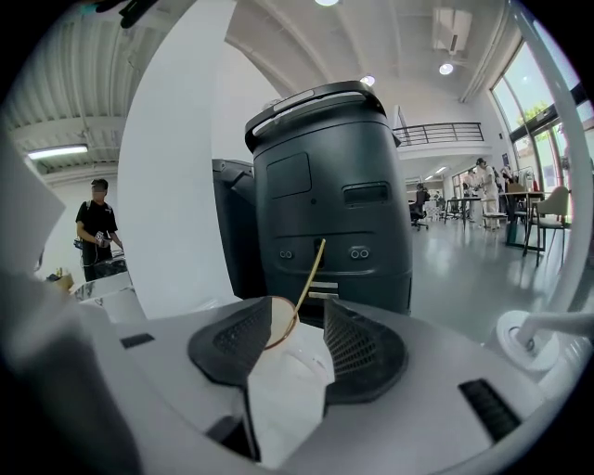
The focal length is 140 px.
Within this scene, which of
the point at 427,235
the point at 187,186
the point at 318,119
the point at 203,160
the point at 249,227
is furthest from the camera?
the point at 427,235

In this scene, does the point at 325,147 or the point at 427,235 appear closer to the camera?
the point at 325,147

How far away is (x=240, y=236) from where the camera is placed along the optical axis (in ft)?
2.494

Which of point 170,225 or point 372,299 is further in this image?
point 372,299

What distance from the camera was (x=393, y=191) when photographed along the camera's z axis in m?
0.324

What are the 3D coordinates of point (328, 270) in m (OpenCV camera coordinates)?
(0.092, 0.111, 0.408)

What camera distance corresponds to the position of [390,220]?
0.333m

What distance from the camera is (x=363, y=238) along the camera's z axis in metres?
0.361

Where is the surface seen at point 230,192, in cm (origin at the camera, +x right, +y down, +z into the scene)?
(-36.6, -22.6, 71.1)

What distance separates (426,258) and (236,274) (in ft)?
8.223

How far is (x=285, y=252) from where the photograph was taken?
471 millimetres

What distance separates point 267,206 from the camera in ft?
1.597

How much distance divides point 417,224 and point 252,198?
3972 mm

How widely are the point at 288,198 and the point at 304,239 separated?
0.459ft

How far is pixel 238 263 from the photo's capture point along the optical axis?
0.737 meters

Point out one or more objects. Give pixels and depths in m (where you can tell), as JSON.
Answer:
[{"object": "spoon handle", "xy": [306, 287]}, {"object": "dark cabinet", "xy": [326, 186], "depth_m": 0.379}]

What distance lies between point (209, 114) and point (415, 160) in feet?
17.901

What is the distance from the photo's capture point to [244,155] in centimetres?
108.8
